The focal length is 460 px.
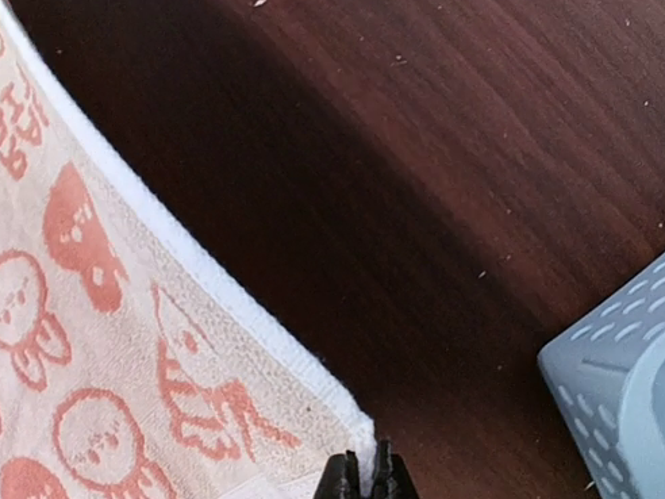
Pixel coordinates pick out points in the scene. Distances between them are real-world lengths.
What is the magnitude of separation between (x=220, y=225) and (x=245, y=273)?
0.02 metres

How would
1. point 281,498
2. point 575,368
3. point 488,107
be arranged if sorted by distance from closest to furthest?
1. point 575,368
2. point 281,498
3. point 488,107

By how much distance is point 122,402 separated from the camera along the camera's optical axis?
0.17 metres

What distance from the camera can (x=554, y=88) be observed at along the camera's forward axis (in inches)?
7.13

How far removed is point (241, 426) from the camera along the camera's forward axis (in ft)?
0.53

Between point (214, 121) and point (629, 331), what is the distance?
17.6 centimetres

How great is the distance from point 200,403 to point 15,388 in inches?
3.94

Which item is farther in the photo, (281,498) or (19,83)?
(19,83)

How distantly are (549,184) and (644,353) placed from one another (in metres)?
0.11

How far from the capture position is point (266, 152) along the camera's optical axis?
18.4cm

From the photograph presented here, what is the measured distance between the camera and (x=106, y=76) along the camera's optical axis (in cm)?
19.5

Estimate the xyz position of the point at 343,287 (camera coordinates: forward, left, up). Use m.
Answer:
(0.176, -0.004, -0.014)

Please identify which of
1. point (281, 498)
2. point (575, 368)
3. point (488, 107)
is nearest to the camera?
point (575, 368)

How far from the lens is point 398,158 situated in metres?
0.18

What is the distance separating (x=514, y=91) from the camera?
0.18 meters

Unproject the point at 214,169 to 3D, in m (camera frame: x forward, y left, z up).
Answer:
(0.185, 0.049, 0.033)

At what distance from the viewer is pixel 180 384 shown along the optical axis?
0.556 feet

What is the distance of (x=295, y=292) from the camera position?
0.18 meters

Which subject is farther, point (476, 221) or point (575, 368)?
point (476, 221)

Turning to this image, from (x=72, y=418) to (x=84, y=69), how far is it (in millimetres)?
167

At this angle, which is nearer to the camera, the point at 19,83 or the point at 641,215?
the point at 641,215

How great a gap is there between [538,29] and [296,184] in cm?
13.7

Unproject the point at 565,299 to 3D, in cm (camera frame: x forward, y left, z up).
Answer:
(16.9, -9.4, -2.1)
